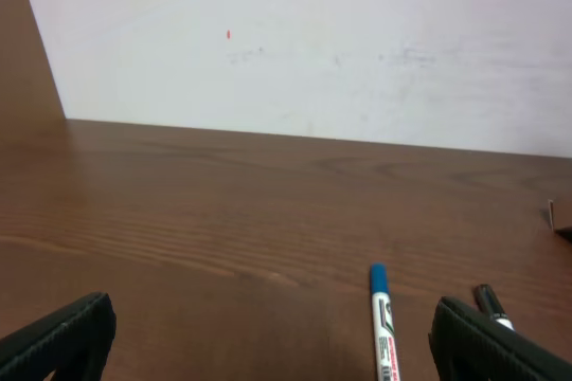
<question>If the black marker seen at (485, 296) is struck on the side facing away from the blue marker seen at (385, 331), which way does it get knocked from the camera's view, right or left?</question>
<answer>Left.</answer>
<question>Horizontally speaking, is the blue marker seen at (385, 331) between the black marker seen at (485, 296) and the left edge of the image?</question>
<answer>Yes.</answer>
